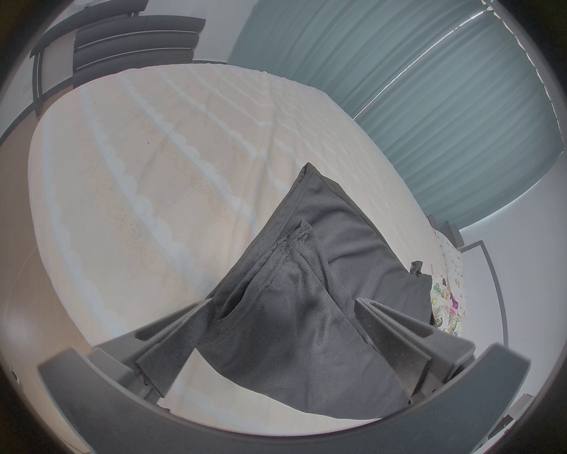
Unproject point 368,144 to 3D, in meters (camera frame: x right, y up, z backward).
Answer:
(0.501, 0.481, -0.755)

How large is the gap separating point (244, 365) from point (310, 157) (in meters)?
0.316

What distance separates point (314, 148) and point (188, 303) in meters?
0.340

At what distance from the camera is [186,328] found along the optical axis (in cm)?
6.1

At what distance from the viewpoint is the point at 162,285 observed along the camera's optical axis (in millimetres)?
93

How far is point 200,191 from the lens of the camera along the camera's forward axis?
139 millimetres

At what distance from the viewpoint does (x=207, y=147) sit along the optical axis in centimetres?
16.5

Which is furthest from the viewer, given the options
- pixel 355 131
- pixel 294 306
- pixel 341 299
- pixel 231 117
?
pixel 355 131

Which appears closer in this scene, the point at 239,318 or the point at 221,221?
the point at 239,318

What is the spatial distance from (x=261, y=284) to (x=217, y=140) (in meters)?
0.184

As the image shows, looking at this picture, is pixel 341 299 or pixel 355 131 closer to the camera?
pixel 341 299

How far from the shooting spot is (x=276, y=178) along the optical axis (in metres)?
0.204

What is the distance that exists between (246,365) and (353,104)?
1684 mm

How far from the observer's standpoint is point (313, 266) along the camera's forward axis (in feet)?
0.548

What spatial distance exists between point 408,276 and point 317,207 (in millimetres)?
318

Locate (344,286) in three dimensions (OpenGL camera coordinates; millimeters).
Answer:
(78, -74, -177)

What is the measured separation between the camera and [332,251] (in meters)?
0.189

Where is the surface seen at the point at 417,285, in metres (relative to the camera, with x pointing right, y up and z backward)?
(0.368, -0.159, -0.321)

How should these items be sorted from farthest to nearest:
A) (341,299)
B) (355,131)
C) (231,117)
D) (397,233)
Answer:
(355,131) → (397,233) → (231,117) → (341,299)

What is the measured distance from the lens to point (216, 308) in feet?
0.344

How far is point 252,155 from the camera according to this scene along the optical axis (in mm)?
199

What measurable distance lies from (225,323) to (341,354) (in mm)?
131
